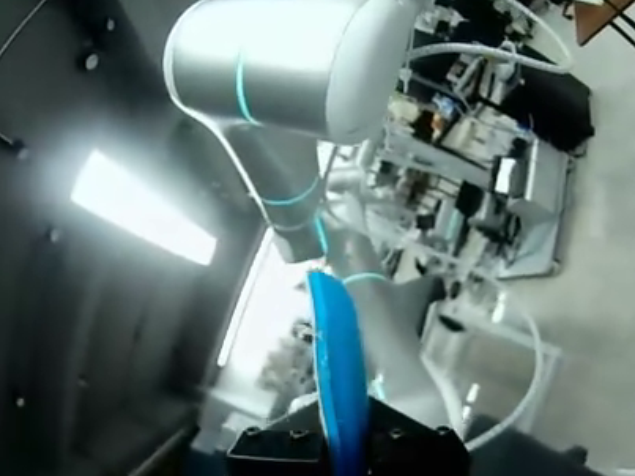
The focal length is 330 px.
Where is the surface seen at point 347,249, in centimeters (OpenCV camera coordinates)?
(4.5, 1.8, 50.5)

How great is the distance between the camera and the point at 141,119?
8.254 feet

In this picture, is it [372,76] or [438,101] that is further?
[438,101]

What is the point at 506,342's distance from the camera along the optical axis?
160.9 cm

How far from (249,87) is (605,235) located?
1629 millimetres

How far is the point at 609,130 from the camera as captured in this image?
1.230 meters

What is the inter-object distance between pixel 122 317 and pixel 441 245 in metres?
3.737

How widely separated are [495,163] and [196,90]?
1.805 m

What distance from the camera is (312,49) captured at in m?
0.188

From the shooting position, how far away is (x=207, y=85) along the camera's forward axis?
0.224 m

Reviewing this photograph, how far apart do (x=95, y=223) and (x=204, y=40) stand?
9.313 feet

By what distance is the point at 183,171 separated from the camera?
358.1 cm

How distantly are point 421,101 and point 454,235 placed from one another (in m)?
1.496

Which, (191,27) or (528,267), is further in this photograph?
(528,267)

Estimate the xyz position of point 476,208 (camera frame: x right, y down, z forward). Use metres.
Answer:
(1.097, -0.228, 2.133)

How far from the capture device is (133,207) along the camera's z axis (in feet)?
6.294

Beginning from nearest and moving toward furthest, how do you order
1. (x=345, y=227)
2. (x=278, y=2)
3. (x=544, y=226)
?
(x=278, y=2) < (x=345, y=227) < (x=544, y=226)

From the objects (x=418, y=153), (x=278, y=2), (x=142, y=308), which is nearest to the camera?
(x=278, y=2)

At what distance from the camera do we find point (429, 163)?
6.542ft

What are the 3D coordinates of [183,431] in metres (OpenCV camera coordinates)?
(-2.392, 3.193, 4.685)

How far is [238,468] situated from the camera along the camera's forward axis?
0.070 meters

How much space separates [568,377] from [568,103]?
59.78 inches

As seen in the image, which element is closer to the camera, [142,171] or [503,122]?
[503,122]
